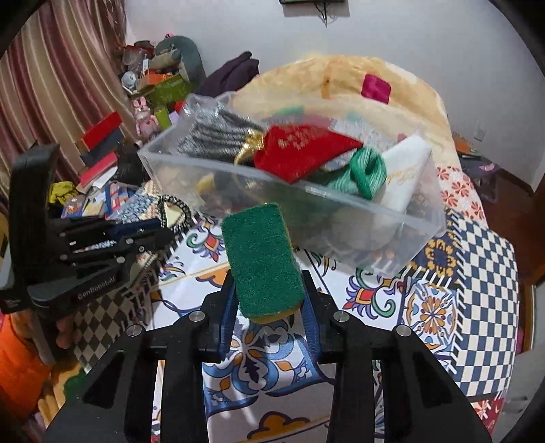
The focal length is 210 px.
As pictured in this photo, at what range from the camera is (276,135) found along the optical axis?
0.454ft

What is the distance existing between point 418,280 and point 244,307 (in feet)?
0.488

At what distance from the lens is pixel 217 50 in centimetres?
119.1

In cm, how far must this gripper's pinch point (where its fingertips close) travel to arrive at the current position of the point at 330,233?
5.4

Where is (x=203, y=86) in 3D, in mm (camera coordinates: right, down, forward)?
(-266, -588, 716)

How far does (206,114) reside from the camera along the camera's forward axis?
15.4 centimetres

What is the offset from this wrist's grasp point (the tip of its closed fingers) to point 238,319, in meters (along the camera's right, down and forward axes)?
(-0.022, 0.035, 0.019)

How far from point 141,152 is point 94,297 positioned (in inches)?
5.63

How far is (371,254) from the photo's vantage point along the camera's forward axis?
136 mm

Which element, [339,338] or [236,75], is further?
[236,75]

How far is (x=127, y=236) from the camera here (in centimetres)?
15.2

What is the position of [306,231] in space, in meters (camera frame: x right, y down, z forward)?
(0.029, 0.004, 0.152)

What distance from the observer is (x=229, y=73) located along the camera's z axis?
0.686 m

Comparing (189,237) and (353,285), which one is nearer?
(353,285)

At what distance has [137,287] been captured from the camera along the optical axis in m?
0.172

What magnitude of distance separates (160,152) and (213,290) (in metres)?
0.148

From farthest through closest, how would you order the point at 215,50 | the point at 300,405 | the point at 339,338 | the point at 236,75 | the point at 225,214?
the point at 215,50
the point at 236,75
the point at 225,214
the point at 300,405
the point at 339,338

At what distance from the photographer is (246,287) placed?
104mm

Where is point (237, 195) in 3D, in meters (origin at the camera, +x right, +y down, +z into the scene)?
(-0.022, -0.023, 0.157)

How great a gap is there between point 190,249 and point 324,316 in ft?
0.492

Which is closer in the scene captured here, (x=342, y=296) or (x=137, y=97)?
(x=342, y=296)

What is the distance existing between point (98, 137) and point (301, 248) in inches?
48.21

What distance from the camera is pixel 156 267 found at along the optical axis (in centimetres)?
18.4

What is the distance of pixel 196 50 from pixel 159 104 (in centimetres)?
54.6

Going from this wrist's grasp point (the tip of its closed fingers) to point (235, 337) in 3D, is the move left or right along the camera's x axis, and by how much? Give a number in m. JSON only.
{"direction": "left", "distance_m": 0.024}

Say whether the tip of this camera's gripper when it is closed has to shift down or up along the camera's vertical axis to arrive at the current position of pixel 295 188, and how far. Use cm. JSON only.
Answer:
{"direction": "up", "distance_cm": 5.8}

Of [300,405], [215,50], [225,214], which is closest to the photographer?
[300,405]
